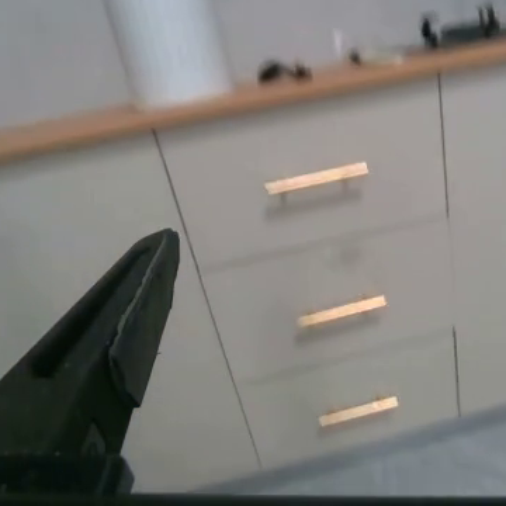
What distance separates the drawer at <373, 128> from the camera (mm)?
702 mm
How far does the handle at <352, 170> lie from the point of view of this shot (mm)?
715 mm
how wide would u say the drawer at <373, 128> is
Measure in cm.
21.1 cm
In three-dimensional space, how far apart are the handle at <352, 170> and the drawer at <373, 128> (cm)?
7.1 cm
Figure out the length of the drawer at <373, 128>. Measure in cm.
42.0 cm
